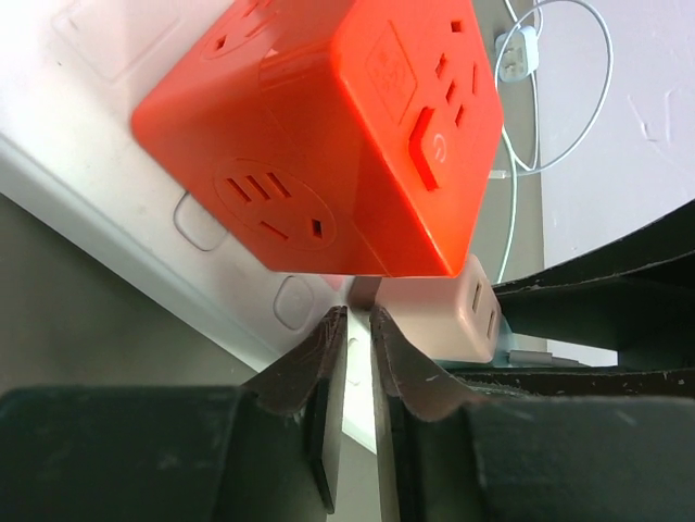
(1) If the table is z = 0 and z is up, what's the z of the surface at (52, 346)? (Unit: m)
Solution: 0.000 meters
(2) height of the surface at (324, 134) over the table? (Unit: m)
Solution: 0.078 meters
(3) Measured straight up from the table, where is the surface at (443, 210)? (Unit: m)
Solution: 0.088 meters
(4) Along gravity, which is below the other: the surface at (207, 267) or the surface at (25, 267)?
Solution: the surface at (25, 267)
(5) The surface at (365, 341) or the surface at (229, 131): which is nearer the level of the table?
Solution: the surface at (365, 341)
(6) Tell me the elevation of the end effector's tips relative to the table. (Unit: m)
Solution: 0.039 meters
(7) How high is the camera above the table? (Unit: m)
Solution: 0.126 meters
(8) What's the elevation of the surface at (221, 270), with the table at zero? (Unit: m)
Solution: 0.028 meters
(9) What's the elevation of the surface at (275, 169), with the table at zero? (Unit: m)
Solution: 0.062 meters
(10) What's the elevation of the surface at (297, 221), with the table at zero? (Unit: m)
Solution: 0.057 meters
